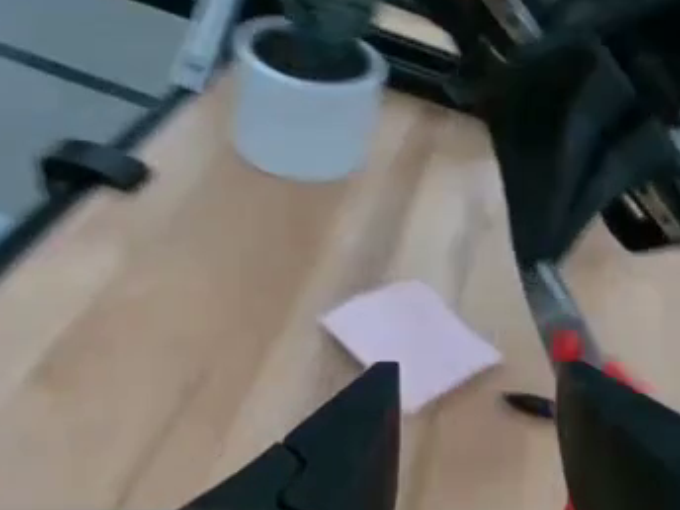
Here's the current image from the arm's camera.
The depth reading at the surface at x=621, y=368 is 0.370 m.
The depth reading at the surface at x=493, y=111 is 0.256 m.
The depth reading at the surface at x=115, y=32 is 2.220 m.
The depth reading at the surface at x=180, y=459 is 0.283 m.
